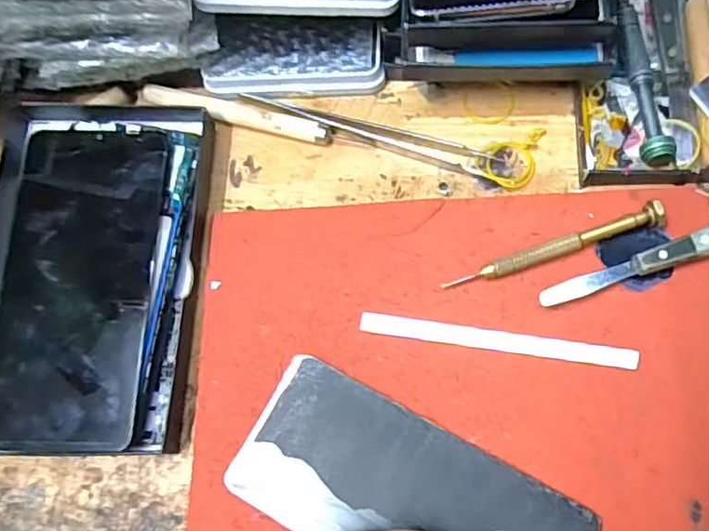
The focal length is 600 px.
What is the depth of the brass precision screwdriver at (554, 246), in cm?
29.1
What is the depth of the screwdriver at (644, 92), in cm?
31.3
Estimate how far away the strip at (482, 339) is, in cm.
28.6
